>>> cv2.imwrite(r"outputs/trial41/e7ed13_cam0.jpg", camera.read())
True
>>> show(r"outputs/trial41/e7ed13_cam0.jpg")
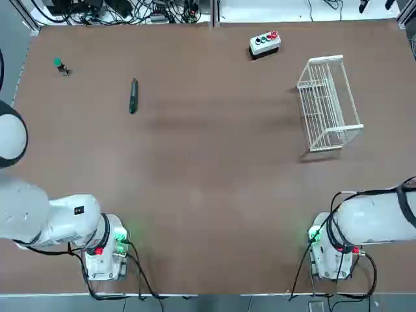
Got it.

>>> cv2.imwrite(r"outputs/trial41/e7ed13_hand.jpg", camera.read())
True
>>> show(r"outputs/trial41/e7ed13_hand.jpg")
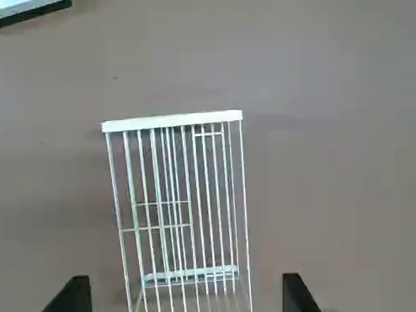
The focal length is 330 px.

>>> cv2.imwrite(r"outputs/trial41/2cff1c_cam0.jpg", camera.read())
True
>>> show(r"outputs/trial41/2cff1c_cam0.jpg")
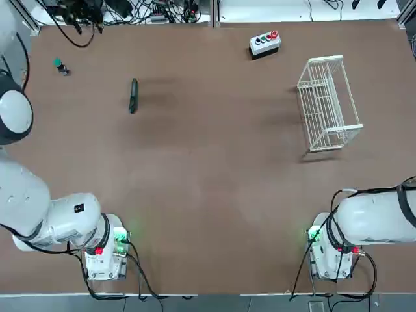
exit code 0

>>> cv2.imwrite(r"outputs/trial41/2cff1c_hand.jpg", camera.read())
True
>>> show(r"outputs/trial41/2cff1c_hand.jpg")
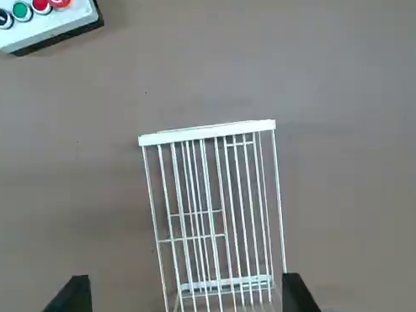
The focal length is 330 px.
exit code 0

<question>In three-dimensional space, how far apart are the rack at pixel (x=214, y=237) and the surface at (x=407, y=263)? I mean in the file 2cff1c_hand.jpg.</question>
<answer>approx 37 centimetres</answer>
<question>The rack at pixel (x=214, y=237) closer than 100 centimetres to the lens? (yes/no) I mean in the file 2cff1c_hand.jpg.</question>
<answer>yes</answer>
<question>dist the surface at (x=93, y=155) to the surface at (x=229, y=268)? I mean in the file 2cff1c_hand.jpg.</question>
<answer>Around 33 centimetres.</answer>
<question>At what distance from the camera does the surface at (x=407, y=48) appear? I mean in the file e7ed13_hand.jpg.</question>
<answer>Approximately 59 centimetres.</answer>
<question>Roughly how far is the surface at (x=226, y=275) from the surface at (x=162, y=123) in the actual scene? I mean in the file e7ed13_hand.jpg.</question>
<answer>Around 36 centimetres.</answer>
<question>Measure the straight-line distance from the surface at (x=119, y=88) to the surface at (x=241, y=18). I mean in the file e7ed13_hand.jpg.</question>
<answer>I'd say 25 centimetres.</answer>
